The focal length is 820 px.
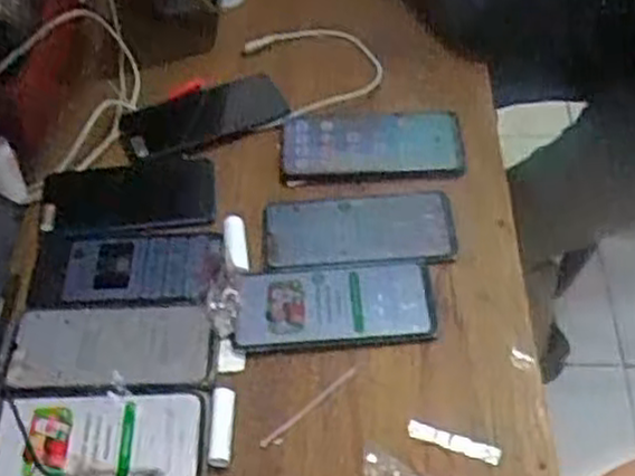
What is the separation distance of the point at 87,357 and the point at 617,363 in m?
1.07

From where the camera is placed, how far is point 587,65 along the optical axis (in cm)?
121.5

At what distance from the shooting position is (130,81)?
873 millimetres

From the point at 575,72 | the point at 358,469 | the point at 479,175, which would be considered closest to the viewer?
the point at 358,469

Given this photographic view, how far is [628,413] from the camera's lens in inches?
58.41

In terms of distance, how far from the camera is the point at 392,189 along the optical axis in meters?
0.75

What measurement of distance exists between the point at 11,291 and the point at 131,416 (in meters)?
0.15

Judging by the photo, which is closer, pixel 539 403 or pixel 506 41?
pixel 539 403

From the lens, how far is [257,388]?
632mm

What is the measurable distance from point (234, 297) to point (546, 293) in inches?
30.31

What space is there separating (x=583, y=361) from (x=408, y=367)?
0.90 m

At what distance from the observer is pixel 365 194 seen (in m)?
0.74

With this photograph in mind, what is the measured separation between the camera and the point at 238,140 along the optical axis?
2.615 ft

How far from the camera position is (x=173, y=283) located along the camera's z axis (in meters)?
0.68

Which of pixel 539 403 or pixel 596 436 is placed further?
pixel 596 436

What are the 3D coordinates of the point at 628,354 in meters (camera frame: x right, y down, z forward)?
(0.537, 0.202, 1.427)

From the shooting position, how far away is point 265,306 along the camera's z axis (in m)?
0.66

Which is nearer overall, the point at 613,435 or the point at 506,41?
the point at 506,41

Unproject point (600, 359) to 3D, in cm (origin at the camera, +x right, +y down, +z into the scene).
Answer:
(49.3, 21.1, 143.7)

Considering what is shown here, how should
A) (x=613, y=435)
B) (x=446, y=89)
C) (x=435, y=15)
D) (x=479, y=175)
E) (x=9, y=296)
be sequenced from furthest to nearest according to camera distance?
(x=613, y=435) → (x=435, y=15) → (x=446, y=89) → (x=479, y=175) → (x=9, y=296)

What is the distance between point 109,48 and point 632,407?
111.8 cm

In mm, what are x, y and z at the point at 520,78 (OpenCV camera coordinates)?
(314, -247, 1276)

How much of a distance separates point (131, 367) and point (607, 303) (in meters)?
0.93
